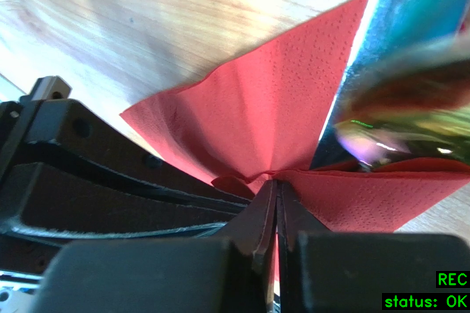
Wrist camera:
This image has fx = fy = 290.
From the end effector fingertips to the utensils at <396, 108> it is 8.1 centimeters.
